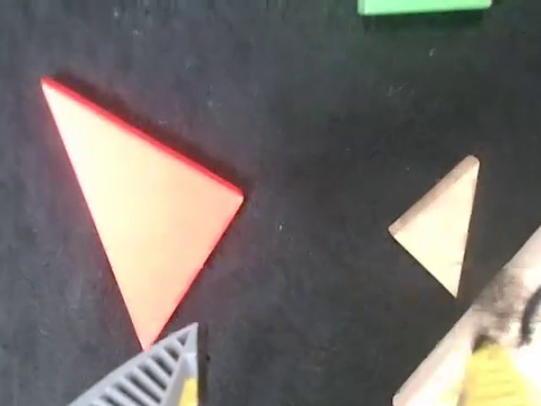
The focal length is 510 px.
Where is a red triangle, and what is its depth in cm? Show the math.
Position in the image: (143, 207)
Endpoints: (90, 215), (208, 169)
Span in the image = sqrt((208 - 90)^2 + (215 - 169)^2) = 127 px
Actual span: about 4.1 cm
Distance = focal length * actual span / span in the image = 510 * 4.1 / 127 = 16.5 cm
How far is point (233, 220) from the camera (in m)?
0.169
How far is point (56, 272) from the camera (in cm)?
17.6
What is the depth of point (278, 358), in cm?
19.5
